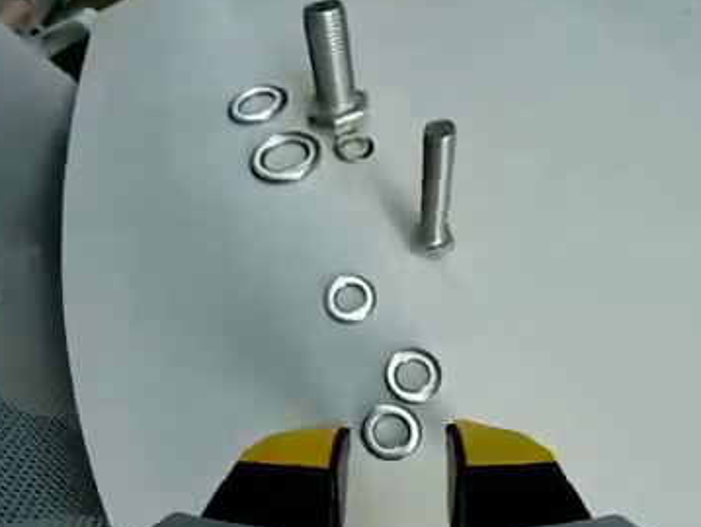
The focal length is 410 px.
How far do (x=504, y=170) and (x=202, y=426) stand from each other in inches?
6.62

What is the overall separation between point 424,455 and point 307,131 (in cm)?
16.3

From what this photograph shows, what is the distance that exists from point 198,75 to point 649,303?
0.30 meters

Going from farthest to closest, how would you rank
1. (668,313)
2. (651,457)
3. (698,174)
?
1. (698,174)
2. (668,313)
3. (651,457)

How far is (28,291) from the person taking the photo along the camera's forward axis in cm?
18.7

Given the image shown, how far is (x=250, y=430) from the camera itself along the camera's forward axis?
13.5cm

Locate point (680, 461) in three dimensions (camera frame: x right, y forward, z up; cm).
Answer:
(11.9, 10.2, -7.6)

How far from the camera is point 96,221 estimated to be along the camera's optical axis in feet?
0.65

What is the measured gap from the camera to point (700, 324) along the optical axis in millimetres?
126

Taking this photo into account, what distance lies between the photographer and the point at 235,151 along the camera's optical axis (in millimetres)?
207

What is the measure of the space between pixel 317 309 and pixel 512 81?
0.17 m

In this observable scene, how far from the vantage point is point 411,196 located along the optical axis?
177mm

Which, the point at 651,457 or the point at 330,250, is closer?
the point at 651,457

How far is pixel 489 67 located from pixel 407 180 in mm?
111

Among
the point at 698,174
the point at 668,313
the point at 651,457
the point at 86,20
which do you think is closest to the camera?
the point at 651,457

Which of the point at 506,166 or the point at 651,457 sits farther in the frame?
the point at 506,166

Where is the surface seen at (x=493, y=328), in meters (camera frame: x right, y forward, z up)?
(0.051, 0.142, -0.024)

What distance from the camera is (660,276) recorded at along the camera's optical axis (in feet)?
0.46

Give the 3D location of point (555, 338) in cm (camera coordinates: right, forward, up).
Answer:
(7.4, 13.6, -2.8)

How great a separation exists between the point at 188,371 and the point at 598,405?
6.01 inches

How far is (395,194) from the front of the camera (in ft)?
0.59

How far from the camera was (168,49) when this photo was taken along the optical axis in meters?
0.29

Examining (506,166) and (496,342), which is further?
(506,166)
